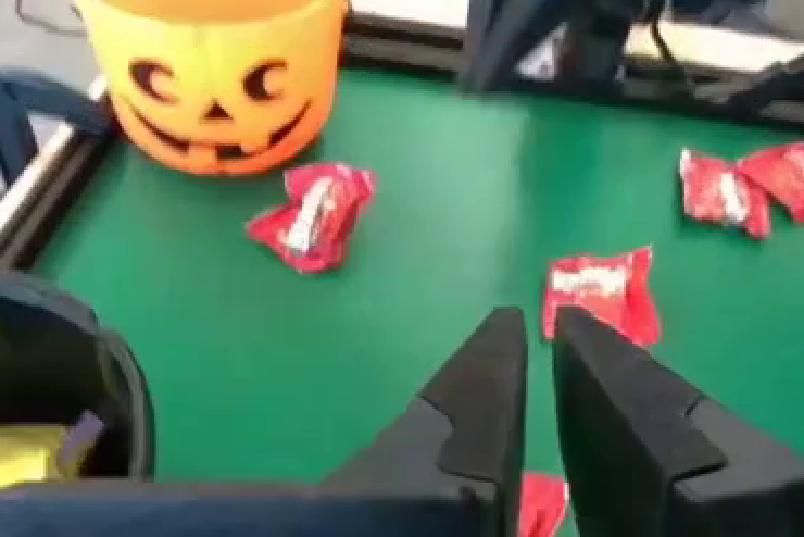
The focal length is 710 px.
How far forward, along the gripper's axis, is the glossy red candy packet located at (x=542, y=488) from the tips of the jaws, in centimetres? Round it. Around 20 centimetres.
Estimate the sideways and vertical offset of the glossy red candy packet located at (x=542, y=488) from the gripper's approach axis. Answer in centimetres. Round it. 2 centimetres to the right / 20 centimetres down.
